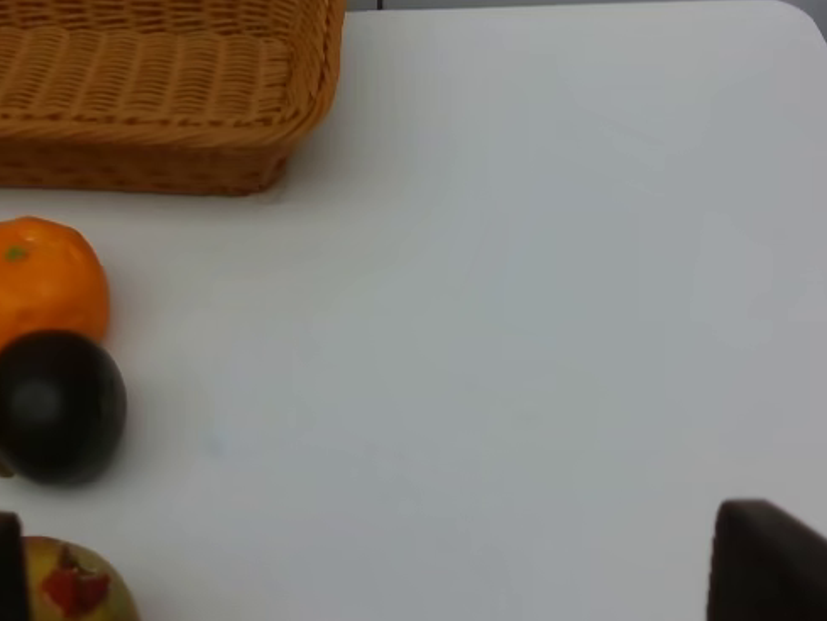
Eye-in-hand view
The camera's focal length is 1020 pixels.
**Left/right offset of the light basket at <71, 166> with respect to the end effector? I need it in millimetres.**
Estimate: 139 millimetres left.

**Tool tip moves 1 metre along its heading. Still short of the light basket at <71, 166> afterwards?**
no

